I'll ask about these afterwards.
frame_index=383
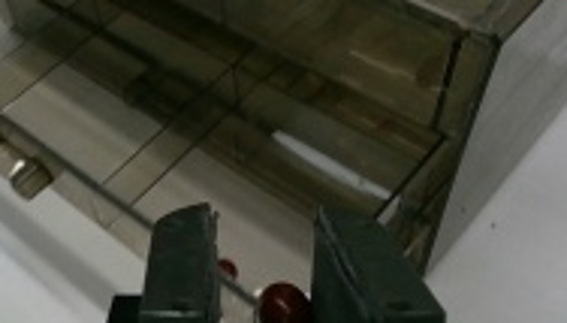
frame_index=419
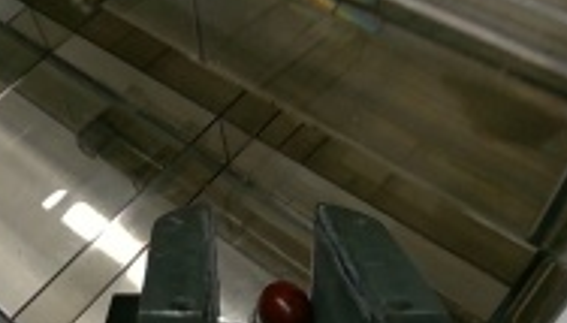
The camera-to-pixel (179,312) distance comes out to 2.9 in.
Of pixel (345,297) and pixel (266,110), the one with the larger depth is pixel (266,110).
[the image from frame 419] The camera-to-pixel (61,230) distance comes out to 7.9 in.
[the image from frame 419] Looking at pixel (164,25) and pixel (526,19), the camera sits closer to pixel (526,19).
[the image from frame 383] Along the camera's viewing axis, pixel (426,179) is 7.1 in out.
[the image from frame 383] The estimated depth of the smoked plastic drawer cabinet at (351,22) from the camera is 6.7 in.
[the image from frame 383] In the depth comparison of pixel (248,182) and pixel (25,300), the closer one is pixel (25,300).
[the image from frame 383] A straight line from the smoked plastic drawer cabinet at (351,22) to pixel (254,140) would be 3.0 in long.
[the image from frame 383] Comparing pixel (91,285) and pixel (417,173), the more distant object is pixel (91,285).
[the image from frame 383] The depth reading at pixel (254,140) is 9.3 in.
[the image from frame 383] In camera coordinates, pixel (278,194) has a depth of 9.8 in.
